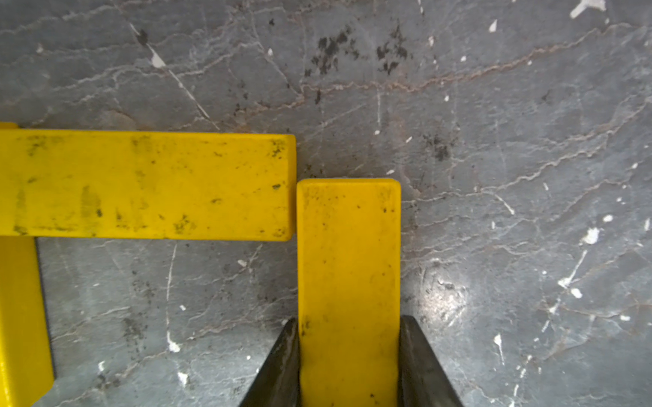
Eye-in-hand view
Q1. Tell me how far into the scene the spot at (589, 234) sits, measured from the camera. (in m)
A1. Around 0.093m.

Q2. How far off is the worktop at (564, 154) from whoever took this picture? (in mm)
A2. 88mm, roughly.

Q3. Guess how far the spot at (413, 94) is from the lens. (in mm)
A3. The depth is 88mm.

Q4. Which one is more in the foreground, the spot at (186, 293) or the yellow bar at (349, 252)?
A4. The yellow bar at (349, 252) is in front.

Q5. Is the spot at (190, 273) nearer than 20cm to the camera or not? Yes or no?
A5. yes

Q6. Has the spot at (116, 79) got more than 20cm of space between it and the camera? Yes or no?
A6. no

